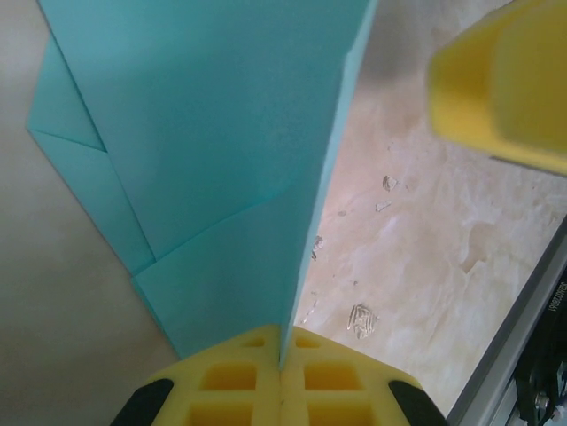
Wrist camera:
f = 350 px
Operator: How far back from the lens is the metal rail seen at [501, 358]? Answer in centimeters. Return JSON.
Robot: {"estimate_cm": 24.5}
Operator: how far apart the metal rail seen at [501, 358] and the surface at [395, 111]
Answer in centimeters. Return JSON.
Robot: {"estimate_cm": 20.8}
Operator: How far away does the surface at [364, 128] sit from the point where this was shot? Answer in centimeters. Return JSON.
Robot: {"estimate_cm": 13.3}
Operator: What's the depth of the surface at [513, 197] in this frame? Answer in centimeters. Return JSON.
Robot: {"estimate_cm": 23.8}
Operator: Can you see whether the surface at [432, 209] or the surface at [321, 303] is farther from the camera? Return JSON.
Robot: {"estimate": "surface at [432, 209]"}
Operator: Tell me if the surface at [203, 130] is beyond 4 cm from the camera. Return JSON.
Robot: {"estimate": true}
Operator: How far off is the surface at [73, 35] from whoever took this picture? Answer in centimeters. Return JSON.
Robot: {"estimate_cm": 7.1}
